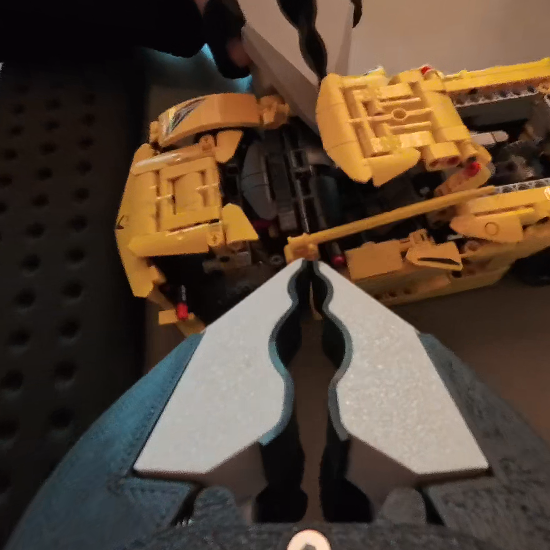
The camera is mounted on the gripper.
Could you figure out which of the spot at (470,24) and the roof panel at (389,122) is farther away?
Ranking the spot at (470,24) and the roof panel at (389,122) by depth, the farther comes out as the spot at (470,24).
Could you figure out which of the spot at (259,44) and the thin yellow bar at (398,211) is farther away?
Ranking the spot at (259,44) and the thin yellow bar at (398,211) by depth, the farther comes out as the spot at (259,44).
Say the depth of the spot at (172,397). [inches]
From where the picture was taken, the spot at (172,397) is about 3.1in away.
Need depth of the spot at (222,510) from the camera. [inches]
The distance between the lens and the spot at (222,510) is 2.2in.
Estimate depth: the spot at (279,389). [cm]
The spot at (279,389) appears at a camera distance of 7.8cm.
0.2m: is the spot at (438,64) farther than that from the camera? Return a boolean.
true
